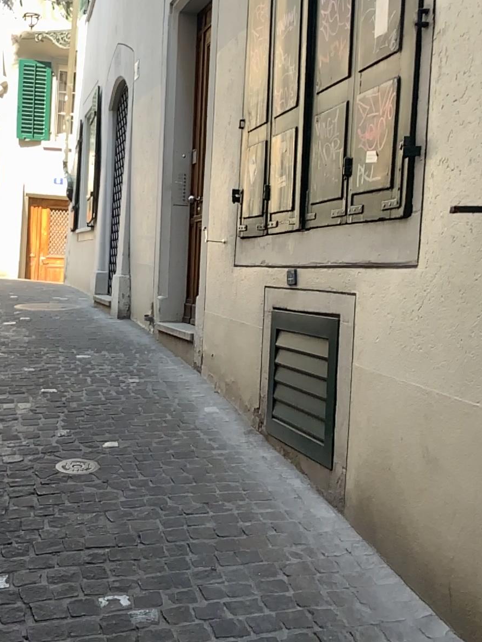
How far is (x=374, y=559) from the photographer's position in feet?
10.2

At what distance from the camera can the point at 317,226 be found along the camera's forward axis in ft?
12.6

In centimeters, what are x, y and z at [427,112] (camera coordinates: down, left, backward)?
(-69, -61, -285)

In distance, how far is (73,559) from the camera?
299 cm

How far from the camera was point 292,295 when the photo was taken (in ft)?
13.4

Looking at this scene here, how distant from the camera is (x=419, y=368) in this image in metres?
2.87

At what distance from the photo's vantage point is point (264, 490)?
12.1 feet

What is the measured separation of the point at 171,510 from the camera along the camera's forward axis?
3438mm

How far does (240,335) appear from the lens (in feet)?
16.1

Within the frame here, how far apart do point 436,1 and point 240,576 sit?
2.01 m

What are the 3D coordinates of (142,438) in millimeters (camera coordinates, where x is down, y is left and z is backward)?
(572, 485, -4294)

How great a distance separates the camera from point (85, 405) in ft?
15.7

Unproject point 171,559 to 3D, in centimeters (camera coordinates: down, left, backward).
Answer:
(82, 24, -303)

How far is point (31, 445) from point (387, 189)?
82.1 inches

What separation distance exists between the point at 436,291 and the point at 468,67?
687 millimetres
